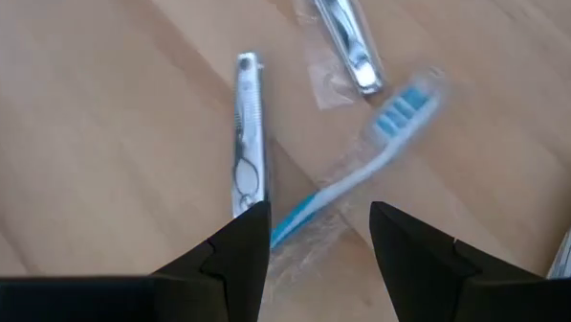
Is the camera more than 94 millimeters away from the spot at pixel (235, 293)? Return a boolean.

false

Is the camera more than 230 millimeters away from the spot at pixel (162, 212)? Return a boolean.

false

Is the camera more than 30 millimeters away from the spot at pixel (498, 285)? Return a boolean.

true

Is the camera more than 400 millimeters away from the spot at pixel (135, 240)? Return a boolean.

false

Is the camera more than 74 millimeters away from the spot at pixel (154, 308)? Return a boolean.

false

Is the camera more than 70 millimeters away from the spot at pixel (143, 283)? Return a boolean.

false

